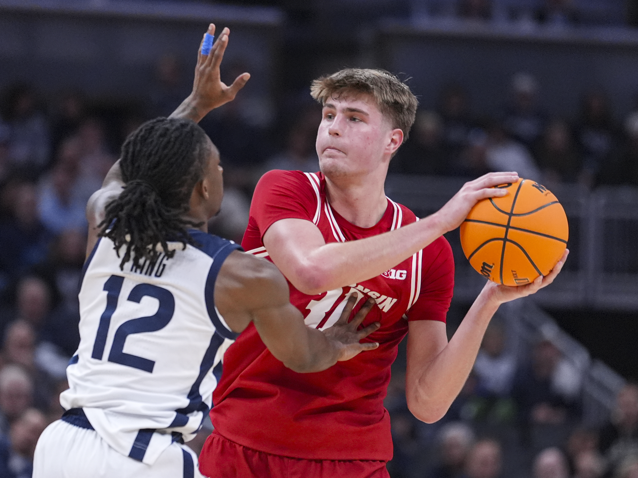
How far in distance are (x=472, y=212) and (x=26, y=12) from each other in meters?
19.8

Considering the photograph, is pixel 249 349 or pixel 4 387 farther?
pixel 4 387

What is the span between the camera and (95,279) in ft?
22.0

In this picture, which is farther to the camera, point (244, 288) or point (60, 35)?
point (60, 35)

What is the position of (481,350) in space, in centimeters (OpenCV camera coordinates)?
(195, 133, 2137)

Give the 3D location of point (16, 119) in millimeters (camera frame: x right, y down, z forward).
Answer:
(-3826, -1517, 22592)

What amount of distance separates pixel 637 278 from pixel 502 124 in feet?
13.1

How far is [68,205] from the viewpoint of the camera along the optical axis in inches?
813

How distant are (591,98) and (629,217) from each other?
14.2ft

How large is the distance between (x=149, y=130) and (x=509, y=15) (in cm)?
2379

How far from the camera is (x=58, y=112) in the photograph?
2369 centimetres

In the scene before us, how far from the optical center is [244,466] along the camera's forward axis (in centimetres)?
771

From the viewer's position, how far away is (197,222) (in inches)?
268

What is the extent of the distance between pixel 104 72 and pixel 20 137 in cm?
491

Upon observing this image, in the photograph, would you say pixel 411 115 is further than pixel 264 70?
No

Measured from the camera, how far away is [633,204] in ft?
77.4

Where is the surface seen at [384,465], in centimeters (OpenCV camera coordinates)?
(30, 104, 821)

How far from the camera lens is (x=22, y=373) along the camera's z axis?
15699mm

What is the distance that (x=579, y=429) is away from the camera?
20.2 m

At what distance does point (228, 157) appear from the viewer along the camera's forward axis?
78.7ft

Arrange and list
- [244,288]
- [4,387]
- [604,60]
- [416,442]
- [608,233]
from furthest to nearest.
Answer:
1. [604,60]
2. [608,233]
3. [416,442]
4. [4,387]
5. [244,288]

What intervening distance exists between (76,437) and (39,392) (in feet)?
33.9

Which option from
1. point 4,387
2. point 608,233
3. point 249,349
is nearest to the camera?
point 249,349
